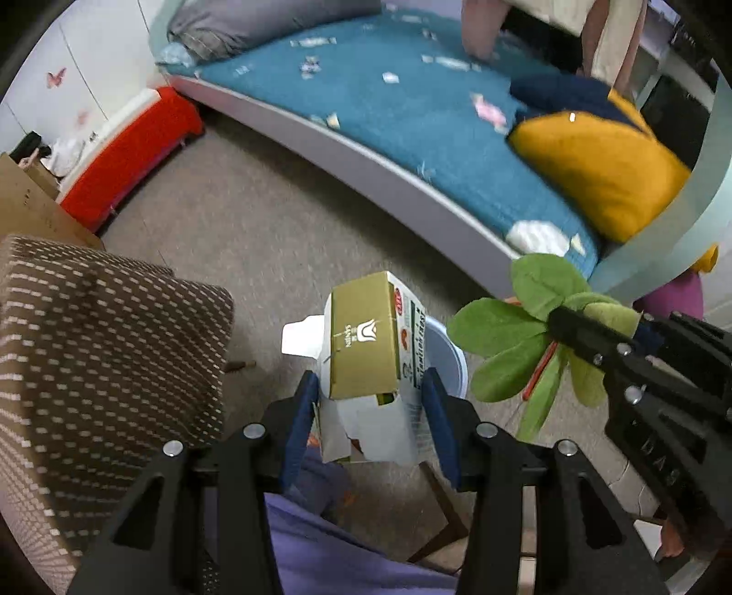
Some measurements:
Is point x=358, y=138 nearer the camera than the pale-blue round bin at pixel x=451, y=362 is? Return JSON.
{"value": true}
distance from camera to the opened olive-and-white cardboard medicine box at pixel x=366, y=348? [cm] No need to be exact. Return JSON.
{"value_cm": 10}
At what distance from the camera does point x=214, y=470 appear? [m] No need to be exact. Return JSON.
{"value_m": 0.06}
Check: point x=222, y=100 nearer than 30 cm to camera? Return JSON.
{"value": false}
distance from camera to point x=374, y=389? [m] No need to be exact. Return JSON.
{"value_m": 0.10}
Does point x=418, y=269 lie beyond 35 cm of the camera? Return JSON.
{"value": true}
